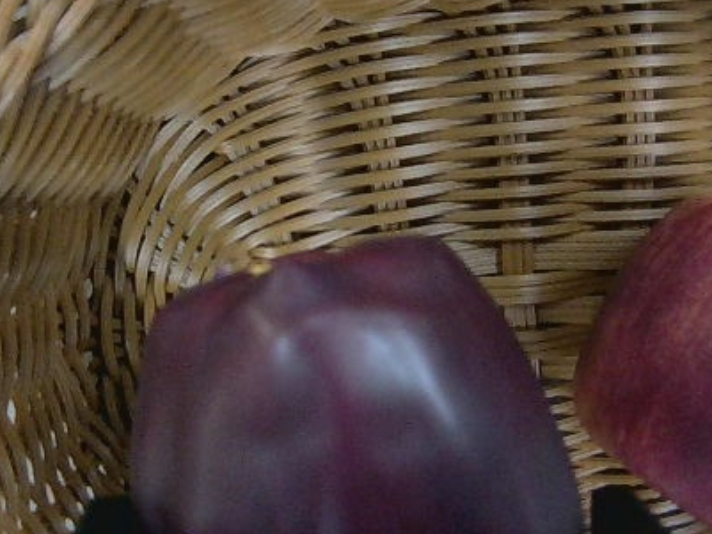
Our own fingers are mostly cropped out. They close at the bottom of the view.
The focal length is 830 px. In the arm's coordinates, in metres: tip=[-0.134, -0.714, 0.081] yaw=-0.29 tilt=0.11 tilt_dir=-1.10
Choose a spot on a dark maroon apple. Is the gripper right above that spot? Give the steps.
Dark maroon apple: pixel (354, 478)
Spot straight below the gripper: (357, 518)
Error right in the image ≈ -0.003 m
Error up in the image ≈ 0.022 m
Image right, in the arm's axes = (cos(yaw), sin(yaw)) = (cos(-0.29), sin(-0.29)) = (0.958, -0.286)
Image up, in the arm's axes = (-sin(yaw), cos(yaw)) = (0.286, 0.958)
Move = error right × image right + error up × image up = -0.003 × (0.958, -0.286) + 0.022 × (0.286, 0.958) = (0.003, 0.022) m
Target = tip + move = (-0.134, -0.714) + (0.003, 0.022) = (-0.131, -0.692) m
Length of the move = √(0.003² + 0.022²) = 0.022 m
Lined up (within 0.02 m)? 0.022 ≥ 0.02, so no
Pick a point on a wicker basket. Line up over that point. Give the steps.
Wicker basket: pixel (489, 25)
Spot straight below the gripper: (357, 518)
Error right in the image ≈ 0.045 m
Error up in the image ≈ 0.095 m
Image right, in the arm's axes = (cos(yaw), sin(yaw)) = (cos(-0.29), sin(-0.29)) = (0.958, -0.286)
Image up, in the arm's axes = (-sin(yaw), cos(yaw)) = (0.286, 0.958)
Move = error right × image right + error up × image up = 0.045 × (0.958, -0.286) + 0.095 × (0.286, 0.958) = (0.070, 0.078) m
Target = tip + move = (-0.134, -0.714) + (0.070, 0.078) = (-0.064, -0.636) m
Length of the move = √(0.070² + 0.078²) = 0.105 m
Lined up before moving (within 0.02 m)? 0.105 ≥ 0.02, so no
